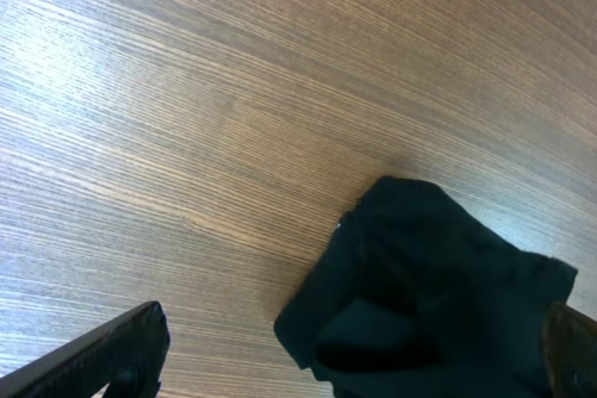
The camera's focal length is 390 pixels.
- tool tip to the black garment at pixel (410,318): 25.8 cm
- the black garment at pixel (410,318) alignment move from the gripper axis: 4.7 cm to the right and 18.0 cm down
